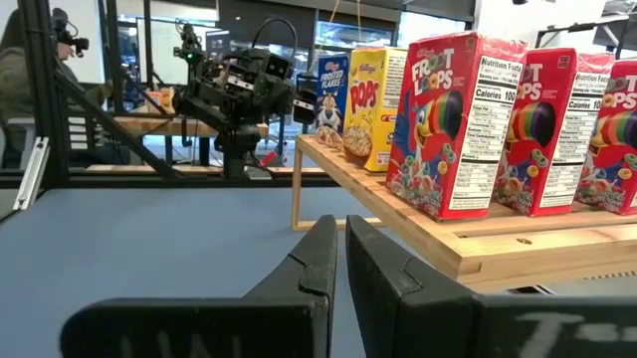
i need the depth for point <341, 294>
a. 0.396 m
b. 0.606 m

a

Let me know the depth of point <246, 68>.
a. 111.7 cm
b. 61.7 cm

b

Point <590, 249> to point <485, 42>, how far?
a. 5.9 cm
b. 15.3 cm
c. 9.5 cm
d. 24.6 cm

b

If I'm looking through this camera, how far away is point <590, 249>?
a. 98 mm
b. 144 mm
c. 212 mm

c

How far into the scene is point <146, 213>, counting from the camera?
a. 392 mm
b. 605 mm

b

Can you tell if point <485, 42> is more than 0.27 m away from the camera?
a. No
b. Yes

a

